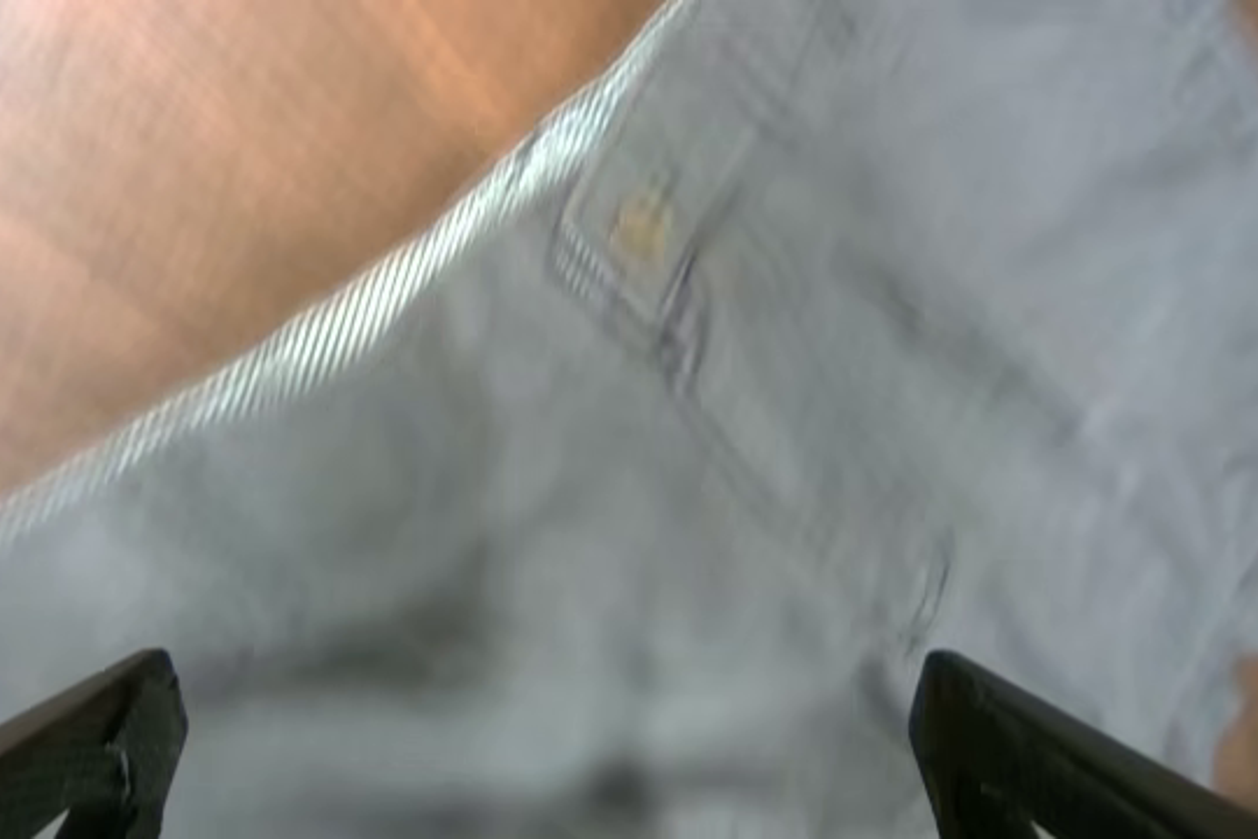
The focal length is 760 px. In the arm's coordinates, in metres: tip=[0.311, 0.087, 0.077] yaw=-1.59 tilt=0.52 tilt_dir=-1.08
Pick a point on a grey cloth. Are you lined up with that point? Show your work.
Grey cloth: pixel (828, 409)
Spot straight below the gripper: (372, 490)
Error right in the image ≈ 0.146 m
Error up in the image ≈ 0.008 m
Image right, in the arm's axes = (cos(yaw), sin(yaw)) = (cos(-1.59), sin(-1.59)) = (-0.019, -1.000)
Image up, in the arm's axes = (-sin(yaw), cos(yaw)) = (1.000, -0.019)
Move = error right · image right + error up · image up = 0.146 · (-0.019, -1.000) + 0.008 · (1.000, -0.019) = (0.005, -0.146) m
Target = tip + move = (0.311, 0.087) + (0.005, -0.146) = (0.316, -0.059) m
Distance to move = √(0.005² + (-0.146)²) = 0.146 m
Lined up (within 0.02 m)? 0.146 ≥ 0.02, so no
